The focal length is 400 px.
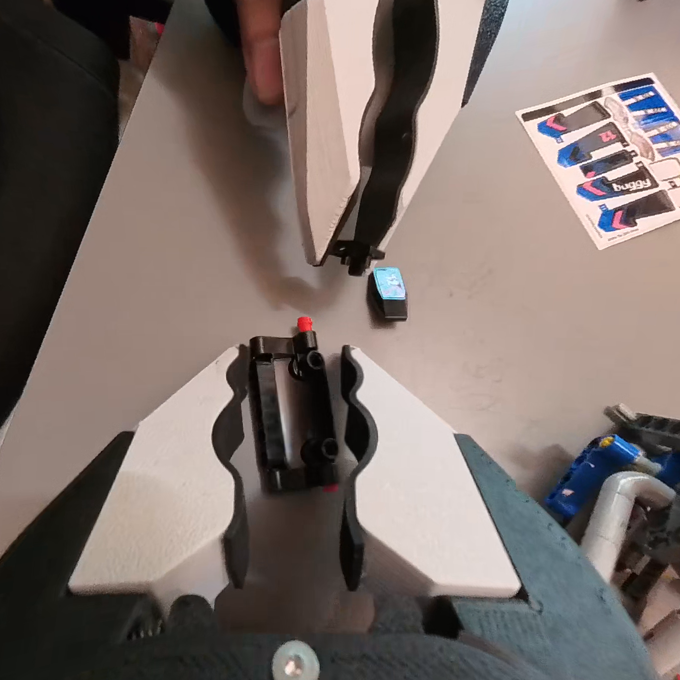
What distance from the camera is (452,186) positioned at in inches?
7.85

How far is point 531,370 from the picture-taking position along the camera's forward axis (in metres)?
0.17

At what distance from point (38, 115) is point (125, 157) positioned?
0.140 feet

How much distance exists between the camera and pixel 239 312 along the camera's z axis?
15.9 centimetres

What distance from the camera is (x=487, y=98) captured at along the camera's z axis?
0.22 metres

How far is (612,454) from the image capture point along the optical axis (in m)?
0.14

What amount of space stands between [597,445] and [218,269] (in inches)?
6.03

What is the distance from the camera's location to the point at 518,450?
0.16 m

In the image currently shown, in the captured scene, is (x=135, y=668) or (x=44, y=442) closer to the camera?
(x=135, y=668)

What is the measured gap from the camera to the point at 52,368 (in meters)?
0.14

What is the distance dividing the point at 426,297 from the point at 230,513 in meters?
0.13

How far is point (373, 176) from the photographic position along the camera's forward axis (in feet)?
0.48

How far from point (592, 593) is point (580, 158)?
0.21m

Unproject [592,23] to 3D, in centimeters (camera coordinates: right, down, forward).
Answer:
(13.0, -16.3, 25.3)

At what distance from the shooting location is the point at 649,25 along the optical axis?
26.0cm

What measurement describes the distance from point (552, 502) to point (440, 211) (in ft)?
0.41

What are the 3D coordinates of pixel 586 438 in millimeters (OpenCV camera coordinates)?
(95, 41, 168)

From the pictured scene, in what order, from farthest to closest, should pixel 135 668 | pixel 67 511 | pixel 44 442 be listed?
pixel 44 442 → pixel 67 511 → pixel 135 668

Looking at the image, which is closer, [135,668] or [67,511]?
[135,668]

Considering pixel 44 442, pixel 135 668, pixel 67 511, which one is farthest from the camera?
pixel 44 442

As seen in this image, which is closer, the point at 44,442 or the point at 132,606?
the point at 132,606

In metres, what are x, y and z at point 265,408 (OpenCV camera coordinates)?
(-0.027, 0.025, 0.140)

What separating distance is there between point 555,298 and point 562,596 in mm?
149
